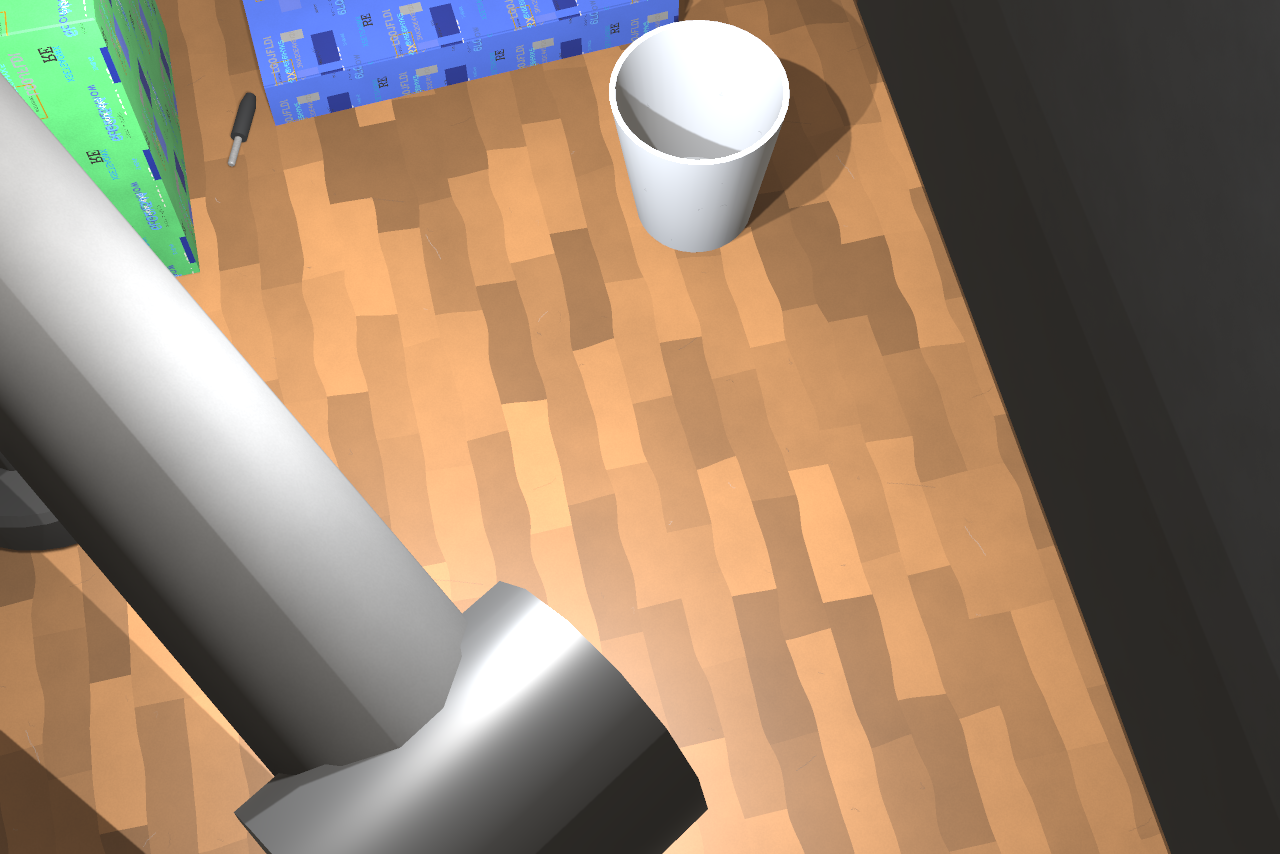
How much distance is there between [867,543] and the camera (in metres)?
0.85

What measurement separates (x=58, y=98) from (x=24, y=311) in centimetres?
28.8

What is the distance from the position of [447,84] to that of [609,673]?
530 mm

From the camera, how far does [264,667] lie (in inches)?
20.66

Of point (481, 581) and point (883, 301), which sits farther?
point (883, 301)

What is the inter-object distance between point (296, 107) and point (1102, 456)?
0.62m

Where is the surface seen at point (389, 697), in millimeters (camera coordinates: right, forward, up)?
(-74, 524, -80)

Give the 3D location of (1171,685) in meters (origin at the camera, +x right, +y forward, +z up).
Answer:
(0.364, 1.213, -0.177)

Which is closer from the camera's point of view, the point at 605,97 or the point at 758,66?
the point at 758,66

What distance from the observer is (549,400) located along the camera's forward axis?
889mm

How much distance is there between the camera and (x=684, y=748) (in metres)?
0.81

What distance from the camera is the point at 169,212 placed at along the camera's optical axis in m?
0.87

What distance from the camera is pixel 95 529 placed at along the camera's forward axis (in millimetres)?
535

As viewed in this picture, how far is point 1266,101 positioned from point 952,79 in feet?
1.68

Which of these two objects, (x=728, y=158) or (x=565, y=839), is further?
(x=728, y=158)

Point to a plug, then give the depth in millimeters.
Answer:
[242,125], 956 millimeters

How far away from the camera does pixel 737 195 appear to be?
87.9cm

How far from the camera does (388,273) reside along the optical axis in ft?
3.03
